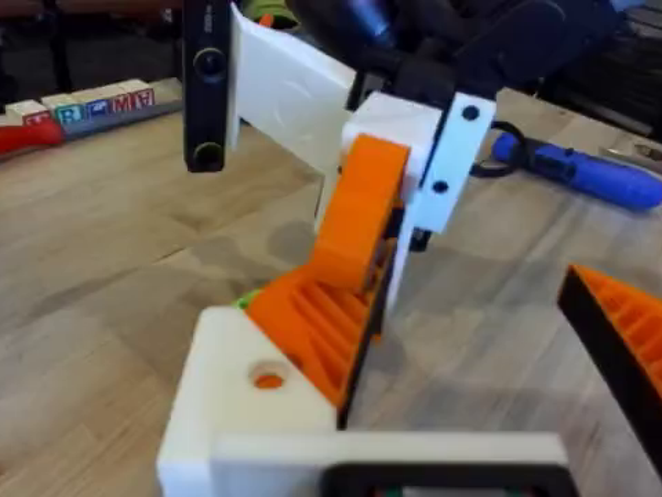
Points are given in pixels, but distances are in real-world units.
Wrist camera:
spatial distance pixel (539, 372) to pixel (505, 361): 26 millimetres.
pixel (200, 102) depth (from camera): 315 millimetres.
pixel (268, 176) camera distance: 547 millimetres.
